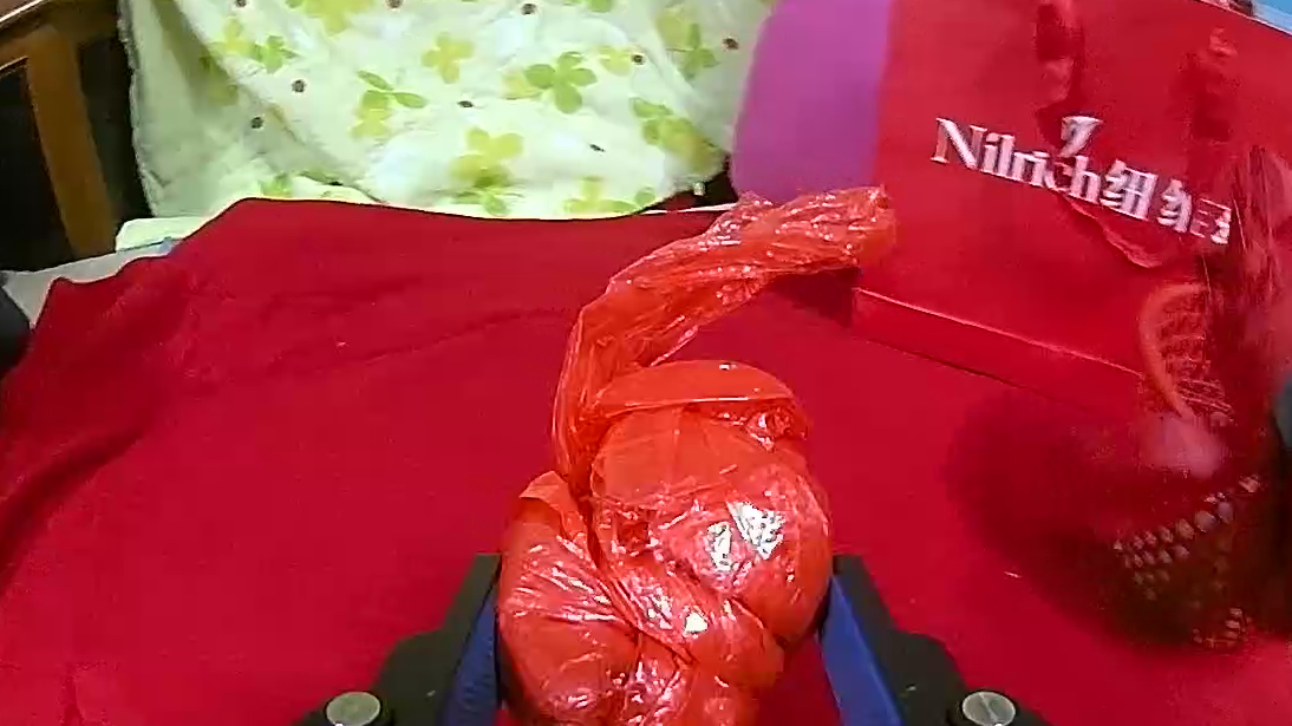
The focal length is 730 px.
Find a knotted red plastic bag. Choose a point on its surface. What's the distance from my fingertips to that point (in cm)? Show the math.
Where the fingertips would meet: at (659, 575), depth ≈ 13.1 cm
Knotted red plastic bag: at (672, 558), depth ≈ 10.2 cm
Forward = object depth - fingertip depth = 10.2 - 13.1 = -2.9 cm
Right of the fingertips ≈ 0.2 cm
Down from the fingertips ≈ -1.0 cm
Straight-line distance = √(forward² + right² + down²) = √((-2.9)² + 0.2² + (-1.0)²) = 3.1 cm
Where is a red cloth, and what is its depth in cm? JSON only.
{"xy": [246, 458], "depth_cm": 49.1}
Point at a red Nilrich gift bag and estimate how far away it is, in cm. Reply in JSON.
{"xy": [1065, 117], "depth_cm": 42.4}
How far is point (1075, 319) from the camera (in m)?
0.49
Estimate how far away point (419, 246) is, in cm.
74.3
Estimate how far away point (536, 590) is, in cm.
10.3
